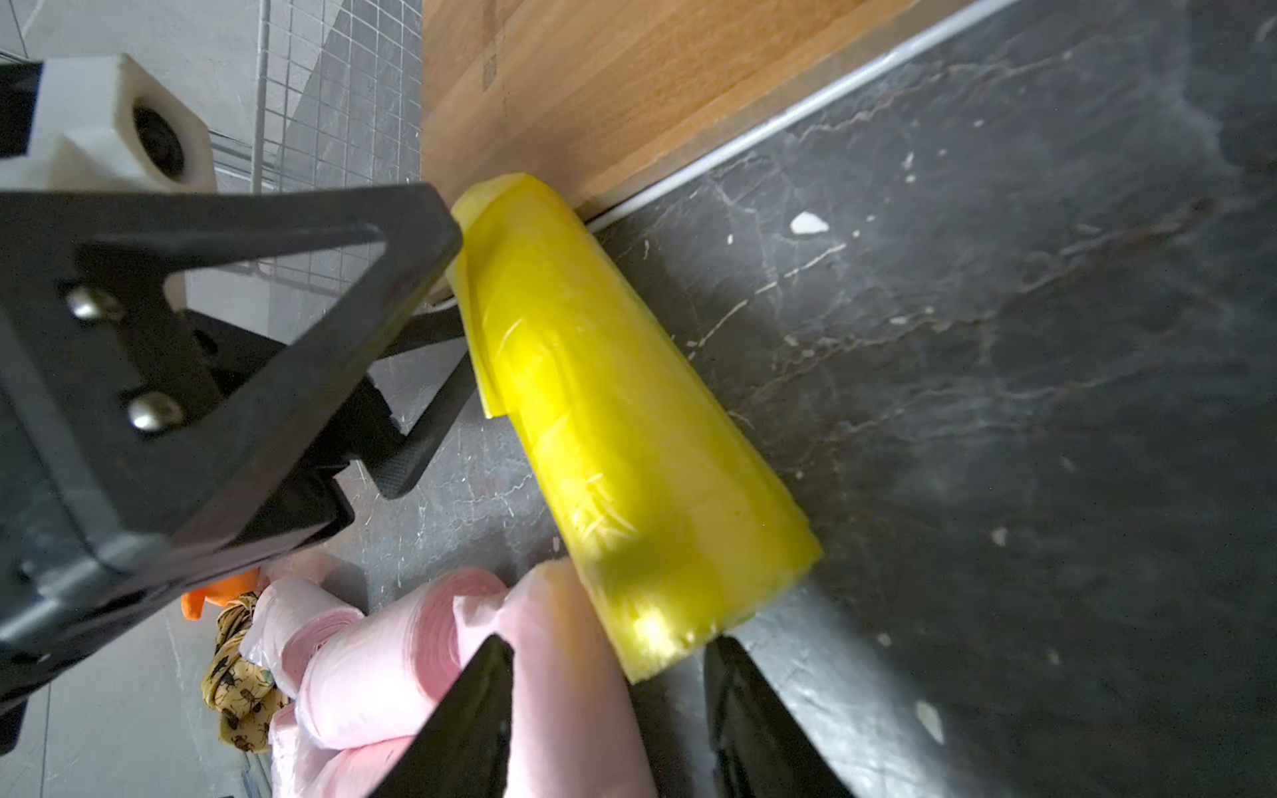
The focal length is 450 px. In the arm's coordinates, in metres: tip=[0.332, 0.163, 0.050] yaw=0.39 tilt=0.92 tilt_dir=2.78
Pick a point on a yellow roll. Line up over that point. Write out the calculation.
Yellow roll: at (689, 538)
Where the gripper would land: (617, 654)
Gap right in the image ≈ 0.015 m
Gap up in the image ≈ 0.023 m
Image right, in the arm's axes = (cos(yaw), sin(yaw)) = (cos(0.39), sin(0.39)) = (0.925, 0.380)
Image up, in the arm's axes = (-sin(yaw), cos(yaw)) = (-0.380, 0.925)
Move = gap right × image right + gap up × image up = 0.015 × (0.925, 0.380) + 0.023 × (-0.380, 0.925) = (0.005, 0.027) m
Goal = tip + move = (0.332, 0.163) + (0.005, 0.027) = (0.337, 0.190) m
Length of the move = √(0.005² + 0.027²) = 0.027 m
Already lined up (within 0.02 m)? 0.027 ≥ 0.02, so no
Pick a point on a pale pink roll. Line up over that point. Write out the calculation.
Pale pink roll: at (383, 671)
Where the gripper would land: (617, 654)
Gap right in the image ≈ -0.115 m
Gap up in the image ≈ -0.037 m
Image right, in the arm's axes = (cos(yaw), sin(yaw)) = (cos(0.39), sin(0.39)) = (0.925, 0.380)
Image up, in the arm's axes = (-sin(yaw), cos(yaw)) = (-0.380, 0.925)
Move = gap right × image right + gap up × image up = -0.115 × (0.925, 0.380) + (-0.037) × (-0.380, 0.925) = (-0.092, -0.078) m
Goal = tip + move = (0.332, 0.163) + (-0.092, -0.078) = (0.240, 0.085) m
Length of the move = √((-0.092)² + (-0.078)²) = 0.121 m
Already lined up (within 0.02 m)? 0.121 ≥ 0.02, so no
